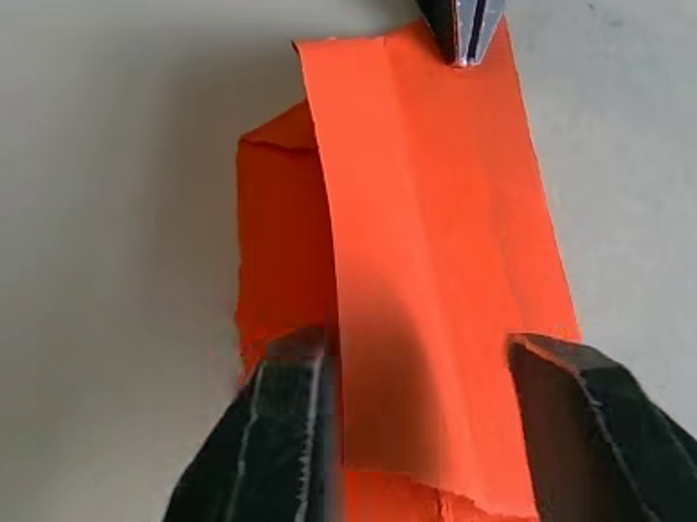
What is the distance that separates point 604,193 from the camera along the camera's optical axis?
174 mm

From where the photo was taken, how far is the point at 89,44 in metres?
0.162

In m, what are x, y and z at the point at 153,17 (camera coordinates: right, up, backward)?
(-0.046, 0.058, -0.171)

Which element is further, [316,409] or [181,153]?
[181,153]

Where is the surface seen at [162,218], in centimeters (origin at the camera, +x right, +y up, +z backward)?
(-3.7, 0.9, -14.5)

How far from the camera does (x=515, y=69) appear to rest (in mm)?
182

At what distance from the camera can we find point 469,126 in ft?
0.542

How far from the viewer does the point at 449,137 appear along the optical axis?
16.1cm

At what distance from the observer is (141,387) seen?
0.426 feet

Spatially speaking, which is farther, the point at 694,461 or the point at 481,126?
the point at 481,126

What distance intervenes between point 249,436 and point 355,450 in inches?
1.21

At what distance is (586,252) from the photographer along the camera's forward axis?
163 mm

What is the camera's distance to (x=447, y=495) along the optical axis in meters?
0.114

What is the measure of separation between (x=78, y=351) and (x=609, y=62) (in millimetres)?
160

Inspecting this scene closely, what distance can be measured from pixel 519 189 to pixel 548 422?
3.43 inches

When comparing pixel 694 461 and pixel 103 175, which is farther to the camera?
pixel 103 175

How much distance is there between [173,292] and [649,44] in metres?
0.161
